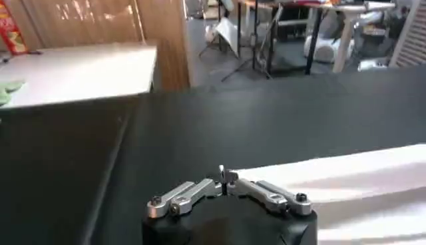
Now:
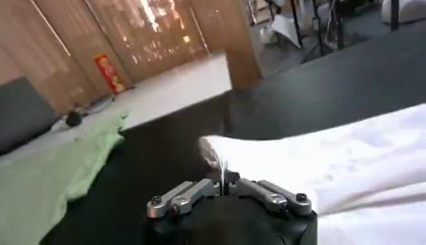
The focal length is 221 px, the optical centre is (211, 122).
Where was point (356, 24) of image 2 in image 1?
[285, 50]
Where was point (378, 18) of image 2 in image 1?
[301, 50]
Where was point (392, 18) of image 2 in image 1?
[309, 53]
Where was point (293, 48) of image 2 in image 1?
[231, 55]
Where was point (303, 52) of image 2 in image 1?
[239, 61]
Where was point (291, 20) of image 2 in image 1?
[235, 27]
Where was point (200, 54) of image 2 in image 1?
[131, 37]
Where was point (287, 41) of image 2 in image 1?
[228, 46]
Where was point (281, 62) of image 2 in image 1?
[217, 64]
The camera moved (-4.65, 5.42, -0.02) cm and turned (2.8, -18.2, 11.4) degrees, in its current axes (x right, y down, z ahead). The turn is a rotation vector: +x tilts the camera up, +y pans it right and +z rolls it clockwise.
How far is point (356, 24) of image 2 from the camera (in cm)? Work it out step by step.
Match in image 1: (285, 50)
Lens distortion: small
Corrected for the turn = (285, 50) rotated by (-2.8, 18.2, -11.4) degrees = (354, 28)
Disparity in y = 28 - 24 = 4 px, too small to triangulate
Estimated depth ≈ 310.9 cm
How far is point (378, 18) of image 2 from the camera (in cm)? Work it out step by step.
Match in image 1: (301, 50)
Lens distortion: small
Corrected for the turn = (301, 50) rotated by (-2.8, 18.2, -11.4) degrees = (376, 22)
Disparity in y = 22 - 18 = 4 px, too small to triangulate
Estimated depth ≈ 295.3 cm
